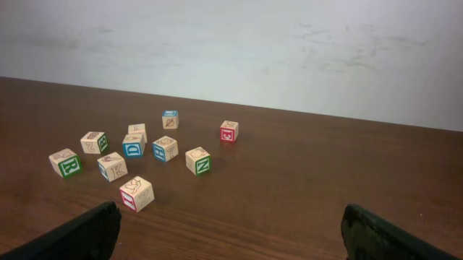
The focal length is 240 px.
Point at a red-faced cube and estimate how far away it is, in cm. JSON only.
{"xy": [228, 127], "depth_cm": 46.3}
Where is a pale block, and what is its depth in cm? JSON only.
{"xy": [137, 194], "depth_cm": 30.1}
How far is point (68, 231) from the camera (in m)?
0.067
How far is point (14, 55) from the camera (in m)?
0.763
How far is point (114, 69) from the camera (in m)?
0.693
